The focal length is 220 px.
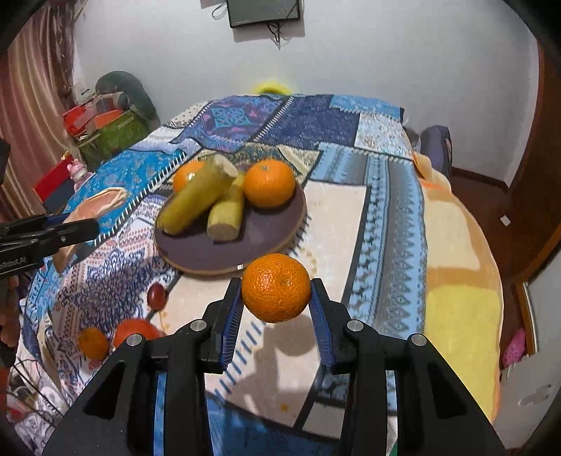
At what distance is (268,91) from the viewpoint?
3.672 ft

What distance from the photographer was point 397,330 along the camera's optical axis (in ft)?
0.511

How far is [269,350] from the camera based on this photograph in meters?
0.162

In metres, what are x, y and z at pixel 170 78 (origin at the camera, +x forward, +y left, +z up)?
(1.083, 0.711, 1.059)

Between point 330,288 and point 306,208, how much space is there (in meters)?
0.107

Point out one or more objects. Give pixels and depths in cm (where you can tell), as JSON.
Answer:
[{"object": "red fruit", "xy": [137, 328], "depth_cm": 13.7}, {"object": "quilt", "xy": [382, 218], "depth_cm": 24.3}, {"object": "plate", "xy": [266, 239], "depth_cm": 23.2}, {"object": "small mandarin", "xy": [93, 342]}]

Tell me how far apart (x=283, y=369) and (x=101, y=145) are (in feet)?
5.308

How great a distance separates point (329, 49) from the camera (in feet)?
2.820

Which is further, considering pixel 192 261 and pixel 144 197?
pixel 144 197

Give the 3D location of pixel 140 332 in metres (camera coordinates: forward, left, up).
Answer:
(0.134, 0.106, -0.079)

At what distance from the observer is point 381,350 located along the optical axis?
2.39 inches

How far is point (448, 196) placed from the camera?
253mm

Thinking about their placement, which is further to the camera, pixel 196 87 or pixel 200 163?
pixel 196 87

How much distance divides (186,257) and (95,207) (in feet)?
0.370

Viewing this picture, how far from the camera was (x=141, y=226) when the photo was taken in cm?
26.9

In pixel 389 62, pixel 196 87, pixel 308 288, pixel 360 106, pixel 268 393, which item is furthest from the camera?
pixel 196 87

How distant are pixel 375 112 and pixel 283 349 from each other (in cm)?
52.4

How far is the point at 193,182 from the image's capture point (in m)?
0.217
